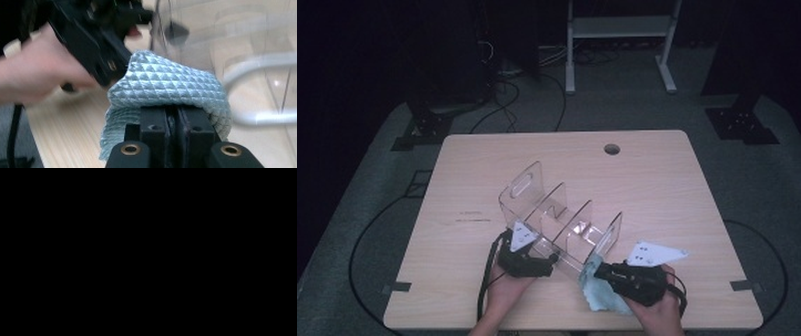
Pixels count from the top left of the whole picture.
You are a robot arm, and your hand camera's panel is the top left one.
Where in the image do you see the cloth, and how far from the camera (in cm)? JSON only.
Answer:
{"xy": [169, 84], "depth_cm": 9.1}

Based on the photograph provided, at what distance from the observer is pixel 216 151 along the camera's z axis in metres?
0.068

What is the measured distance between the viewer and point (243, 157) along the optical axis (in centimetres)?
6.6

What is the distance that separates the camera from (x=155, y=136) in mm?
75

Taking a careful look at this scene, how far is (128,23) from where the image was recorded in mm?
236

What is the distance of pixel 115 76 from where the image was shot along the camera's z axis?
0.186 meters

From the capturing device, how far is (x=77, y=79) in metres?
0.218

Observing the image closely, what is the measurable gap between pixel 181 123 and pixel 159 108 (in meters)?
0.013

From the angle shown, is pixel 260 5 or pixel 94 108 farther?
pixel 260 5

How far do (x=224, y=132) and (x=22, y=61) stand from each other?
193mm

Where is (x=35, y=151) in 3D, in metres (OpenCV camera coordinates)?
(-0.521, 0.312, 1.073)

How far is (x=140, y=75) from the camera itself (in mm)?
93

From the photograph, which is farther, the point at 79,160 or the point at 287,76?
the point at 287,76

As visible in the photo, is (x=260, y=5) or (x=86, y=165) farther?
(x=260, y=5)

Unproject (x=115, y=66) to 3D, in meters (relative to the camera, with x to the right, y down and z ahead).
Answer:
(-0.025, -0.013, 0.185)

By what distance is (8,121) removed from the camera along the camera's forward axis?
50.95 inches

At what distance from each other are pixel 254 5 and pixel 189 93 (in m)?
0.383
